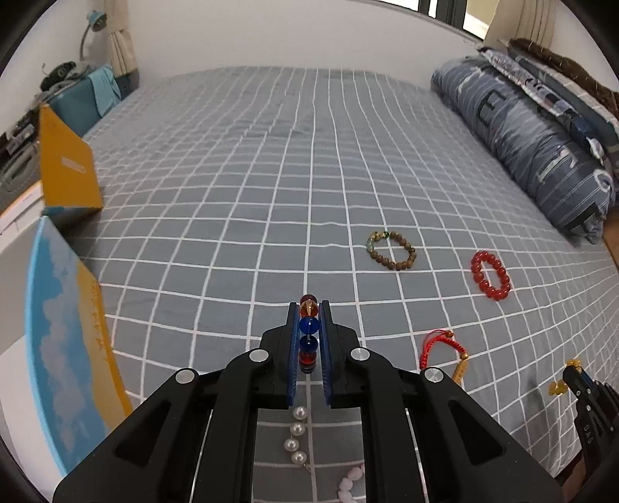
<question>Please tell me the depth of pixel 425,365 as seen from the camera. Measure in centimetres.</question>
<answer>17.9 cm.</answer>
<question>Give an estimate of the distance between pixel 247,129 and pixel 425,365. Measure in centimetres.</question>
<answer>54.4 cm.</answer>
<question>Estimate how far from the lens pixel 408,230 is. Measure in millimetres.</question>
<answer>295 mm.</answer>
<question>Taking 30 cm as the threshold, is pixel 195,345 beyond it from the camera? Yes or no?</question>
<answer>No.</answer>
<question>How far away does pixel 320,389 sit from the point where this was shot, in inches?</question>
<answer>6.6 in.</answer>
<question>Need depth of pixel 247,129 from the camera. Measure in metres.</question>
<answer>0.477 m.</answer>
